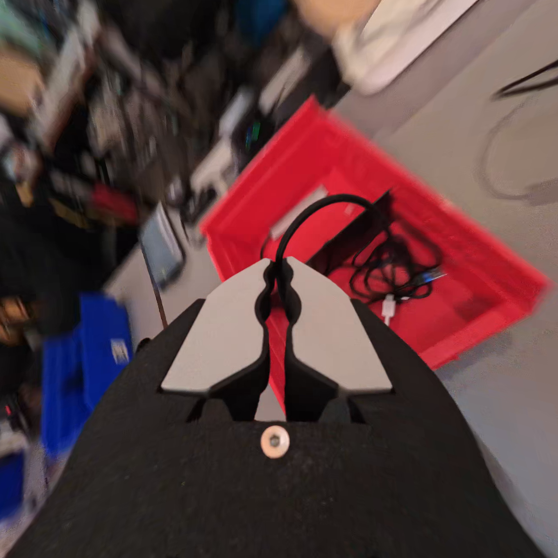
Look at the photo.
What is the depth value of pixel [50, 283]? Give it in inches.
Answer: Roughly 26.0 inches.
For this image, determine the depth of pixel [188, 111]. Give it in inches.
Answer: The depth is 79.4 inches.
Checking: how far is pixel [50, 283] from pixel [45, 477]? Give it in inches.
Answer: I get 22.3 inches.
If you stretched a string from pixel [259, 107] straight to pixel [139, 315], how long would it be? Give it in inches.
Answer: Around 20.6 inches, point to point.
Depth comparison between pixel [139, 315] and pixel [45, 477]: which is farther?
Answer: Pixel [45, 477], I'd say.
